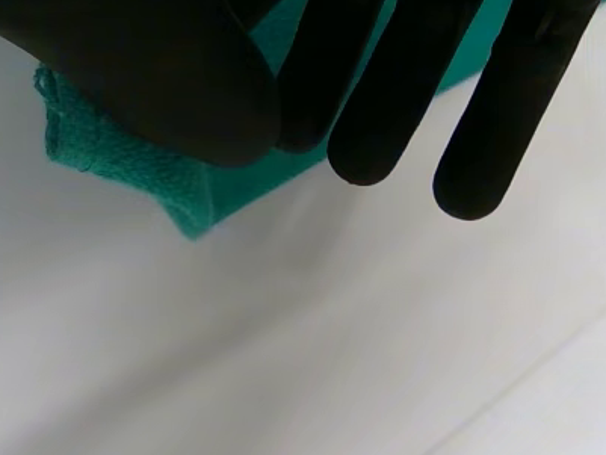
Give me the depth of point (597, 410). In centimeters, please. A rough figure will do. approximately 27 centimeters
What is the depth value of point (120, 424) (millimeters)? approximately 183 millimeters
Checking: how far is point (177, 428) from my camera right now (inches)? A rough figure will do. approximately 7 inches
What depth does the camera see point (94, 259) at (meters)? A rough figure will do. approximately 0.18 meters
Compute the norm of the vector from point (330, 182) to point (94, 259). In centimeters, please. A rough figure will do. approximately 8 centimeters
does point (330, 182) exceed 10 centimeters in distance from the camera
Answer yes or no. yes
